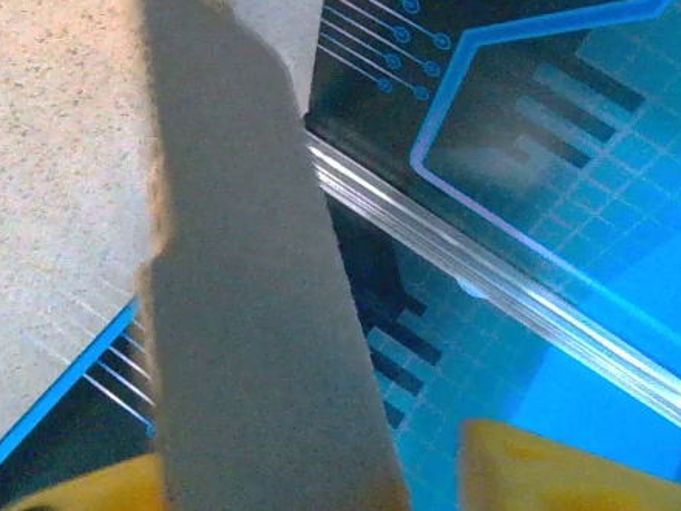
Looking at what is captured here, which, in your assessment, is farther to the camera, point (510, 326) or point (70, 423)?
point (510, 326)

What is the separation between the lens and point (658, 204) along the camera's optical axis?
1.746ft

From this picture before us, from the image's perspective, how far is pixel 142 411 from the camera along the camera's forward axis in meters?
0.64

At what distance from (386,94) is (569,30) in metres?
0.22

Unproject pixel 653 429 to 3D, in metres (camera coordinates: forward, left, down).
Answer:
(0.709, -0.376, 0.209)

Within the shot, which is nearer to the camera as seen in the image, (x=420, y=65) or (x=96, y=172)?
(x=96, y=172)

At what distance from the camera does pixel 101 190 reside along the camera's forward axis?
0.44 metres

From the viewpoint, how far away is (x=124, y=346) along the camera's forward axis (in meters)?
0.66

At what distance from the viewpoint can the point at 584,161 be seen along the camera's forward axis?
0.55 meters

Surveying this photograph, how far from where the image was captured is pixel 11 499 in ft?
1.95

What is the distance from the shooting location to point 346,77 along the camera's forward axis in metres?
0.65

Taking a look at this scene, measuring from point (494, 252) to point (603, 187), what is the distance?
0.20 metres

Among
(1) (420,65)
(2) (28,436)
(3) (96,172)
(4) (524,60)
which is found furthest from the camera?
(2) (28,436)

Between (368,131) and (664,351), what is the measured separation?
43.0 centimetres

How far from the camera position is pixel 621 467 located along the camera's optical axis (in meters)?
0.07

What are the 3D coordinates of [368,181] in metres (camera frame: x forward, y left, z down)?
(0.757, -0.036, -0.094)

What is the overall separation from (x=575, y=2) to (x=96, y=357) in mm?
566
